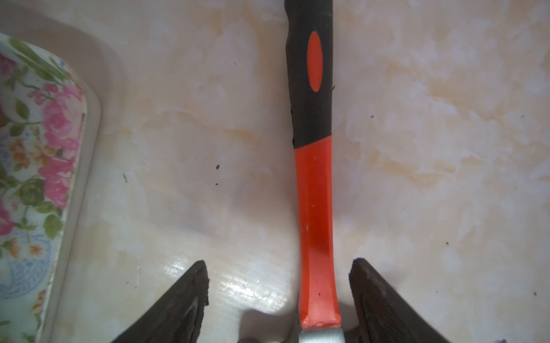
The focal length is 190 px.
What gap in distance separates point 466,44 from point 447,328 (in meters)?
0.173

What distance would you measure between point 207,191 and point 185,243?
3.3 cm

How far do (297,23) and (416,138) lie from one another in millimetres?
92

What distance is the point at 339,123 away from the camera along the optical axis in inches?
4.41

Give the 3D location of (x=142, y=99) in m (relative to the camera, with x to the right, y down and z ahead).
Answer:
(-0.072, -0.033, 0.103)

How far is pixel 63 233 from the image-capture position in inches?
4.03

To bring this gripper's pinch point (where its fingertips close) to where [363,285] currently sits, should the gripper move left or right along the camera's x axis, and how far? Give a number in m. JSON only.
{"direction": "right", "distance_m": 0.038}

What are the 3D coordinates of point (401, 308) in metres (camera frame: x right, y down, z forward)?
(0.042, 0.045, 0.064)

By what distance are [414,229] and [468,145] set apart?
0.059m

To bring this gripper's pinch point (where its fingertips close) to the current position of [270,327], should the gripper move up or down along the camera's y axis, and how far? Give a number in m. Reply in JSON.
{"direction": "down", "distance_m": 0.047}

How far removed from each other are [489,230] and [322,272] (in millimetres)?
119

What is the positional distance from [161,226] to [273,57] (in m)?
0.110

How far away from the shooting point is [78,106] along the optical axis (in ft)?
0.311

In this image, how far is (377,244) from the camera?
121 millimetres

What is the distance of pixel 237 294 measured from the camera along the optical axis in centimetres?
11.8

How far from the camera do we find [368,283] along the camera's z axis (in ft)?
0.262

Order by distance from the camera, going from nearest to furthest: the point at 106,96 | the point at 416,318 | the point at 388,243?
the point at 416,318, the point at 106,96, the point at 388,243

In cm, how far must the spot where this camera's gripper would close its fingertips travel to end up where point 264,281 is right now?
3.0

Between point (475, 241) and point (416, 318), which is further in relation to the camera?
point (475, 241)

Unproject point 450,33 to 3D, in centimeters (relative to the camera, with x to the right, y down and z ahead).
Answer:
(10.1, -7.1, 11.1)

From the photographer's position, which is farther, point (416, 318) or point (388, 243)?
point (388, 243)

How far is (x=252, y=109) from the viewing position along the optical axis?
10.8 cm

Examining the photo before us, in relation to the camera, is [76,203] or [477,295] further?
[477,295]

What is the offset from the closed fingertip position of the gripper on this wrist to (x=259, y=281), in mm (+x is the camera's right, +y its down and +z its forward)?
(-11, 17, 23)

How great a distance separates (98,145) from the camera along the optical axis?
0.340 feet

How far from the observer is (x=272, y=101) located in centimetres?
10.8

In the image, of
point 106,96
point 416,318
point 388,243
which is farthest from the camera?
point 388,243
